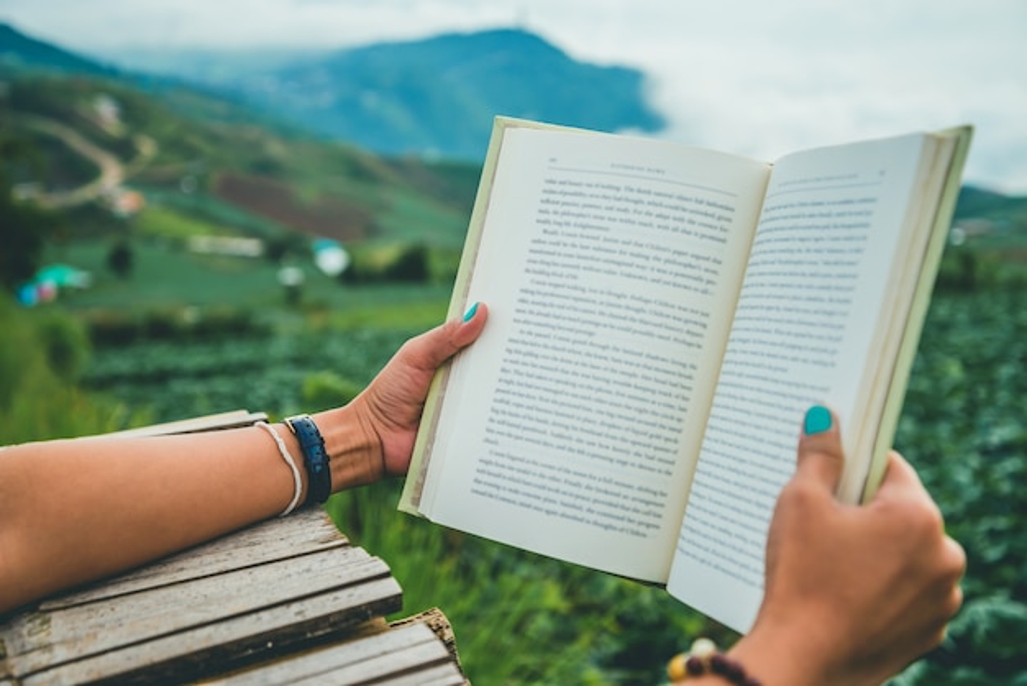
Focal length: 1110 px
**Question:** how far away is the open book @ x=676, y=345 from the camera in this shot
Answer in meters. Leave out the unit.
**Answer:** 0.542

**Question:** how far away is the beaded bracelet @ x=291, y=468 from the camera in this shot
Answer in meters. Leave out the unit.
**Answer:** 0.557

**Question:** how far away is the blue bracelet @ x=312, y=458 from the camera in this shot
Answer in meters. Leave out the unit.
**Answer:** 0.569

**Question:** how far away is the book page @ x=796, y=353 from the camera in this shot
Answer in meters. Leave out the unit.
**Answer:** 0.481

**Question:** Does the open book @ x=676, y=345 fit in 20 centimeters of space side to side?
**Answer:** No

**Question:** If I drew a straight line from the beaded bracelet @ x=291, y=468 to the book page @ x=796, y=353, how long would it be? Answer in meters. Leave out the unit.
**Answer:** 0.253

